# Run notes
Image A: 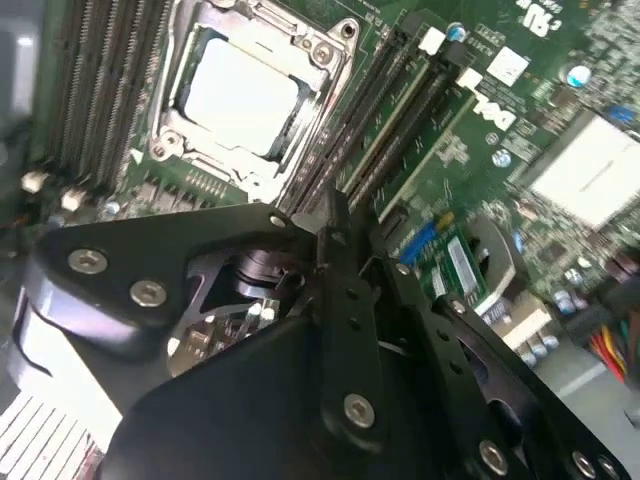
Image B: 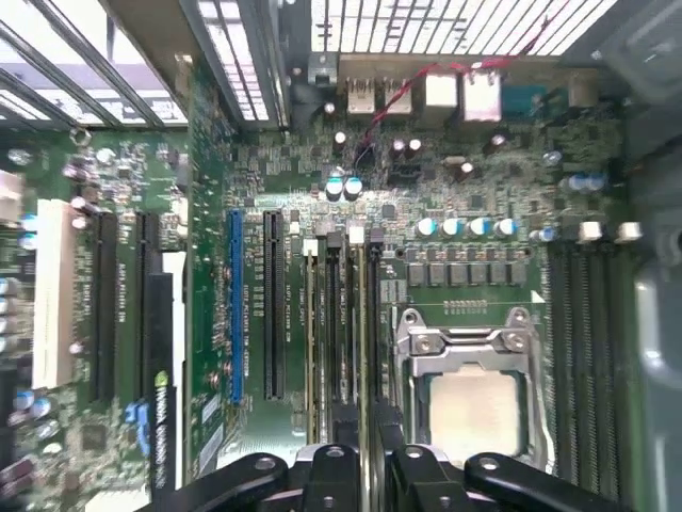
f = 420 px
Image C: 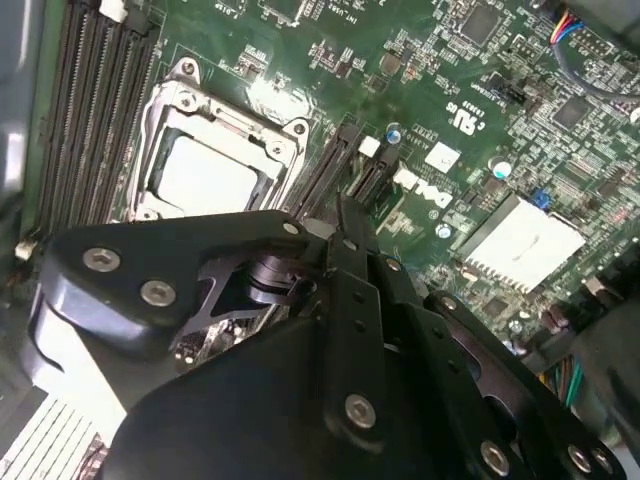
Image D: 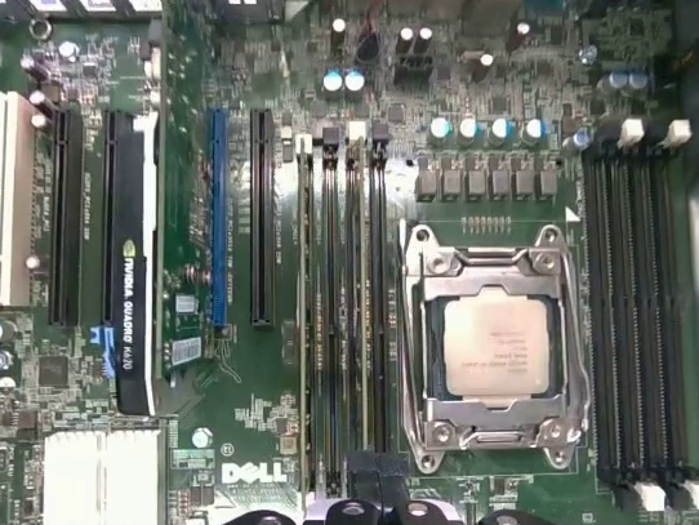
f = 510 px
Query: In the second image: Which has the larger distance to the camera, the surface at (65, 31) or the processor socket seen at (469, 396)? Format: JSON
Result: {"answer": "processor socket seen at (469, 396)"}
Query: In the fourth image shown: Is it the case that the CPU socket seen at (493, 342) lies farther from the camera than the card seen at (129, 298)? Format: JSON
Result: {"answer": true}
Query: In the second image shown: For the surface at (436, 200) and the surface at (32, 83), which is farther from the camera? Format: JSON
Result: {"answer": "surface at (436, 200)"}
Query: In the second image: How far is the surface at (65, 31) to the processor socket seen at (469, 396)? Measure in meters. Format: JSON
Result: {"answer_m": 0.216}
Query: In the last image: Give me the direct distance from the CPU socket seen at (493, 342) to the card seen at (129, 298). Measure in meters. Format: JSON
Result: {"answer_m": 0.140}
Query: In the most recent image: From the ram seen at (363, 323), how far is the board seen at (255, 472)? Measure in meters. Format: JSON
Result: {"answer_m": 0.076}
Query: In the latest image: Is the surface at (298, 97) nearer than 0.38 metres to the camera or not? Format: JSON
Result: {"answer": true}
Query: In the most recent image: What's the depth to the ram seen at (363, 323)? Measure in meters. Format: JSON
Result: {"answer_m": 0.213}
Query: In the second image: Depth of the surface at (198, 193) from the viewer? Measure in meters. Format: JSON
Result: {"answer_m": 0.146}
